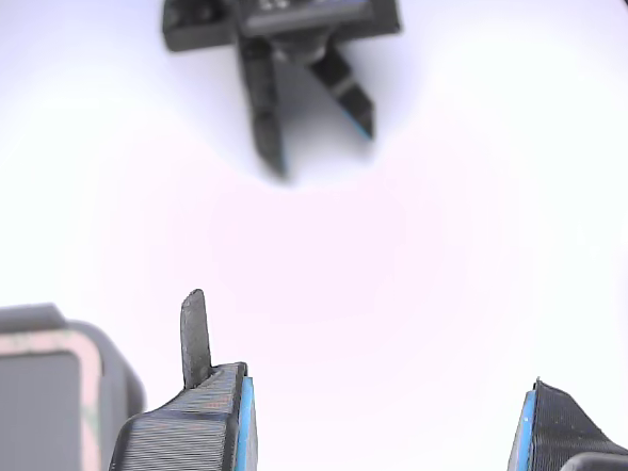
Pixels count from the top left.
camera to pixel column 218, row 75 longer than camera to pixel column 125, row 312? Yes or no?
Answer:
yes
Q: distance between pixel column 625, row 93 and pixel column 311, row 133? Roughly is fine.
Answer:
0.25m
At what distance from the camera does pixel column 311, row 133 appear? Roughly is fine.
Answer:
0.50m
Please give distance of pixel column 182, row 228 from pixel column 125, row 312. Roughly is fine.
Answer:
0.07m
